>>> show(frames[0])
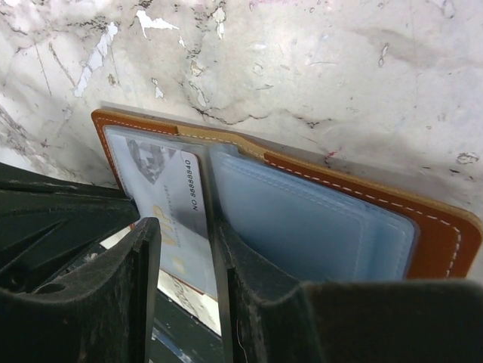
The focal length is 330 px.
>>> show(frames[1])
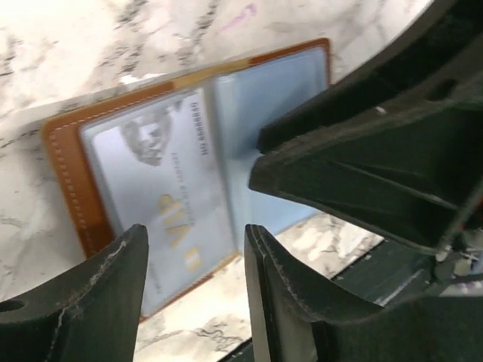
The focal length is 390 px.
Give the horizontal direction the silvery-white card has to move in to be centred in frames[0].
right
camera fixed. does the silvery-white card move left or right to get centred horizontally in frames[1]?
right
